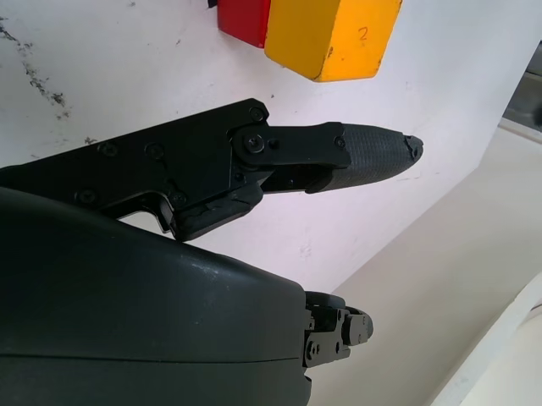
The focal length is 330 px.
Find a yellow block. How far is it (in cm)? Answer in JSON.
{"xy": [332, 35], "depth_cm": 16.4}
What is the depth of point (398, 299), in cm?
72.7
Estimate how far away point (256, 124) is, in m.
0.088
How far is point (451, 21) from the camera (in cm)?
41.0
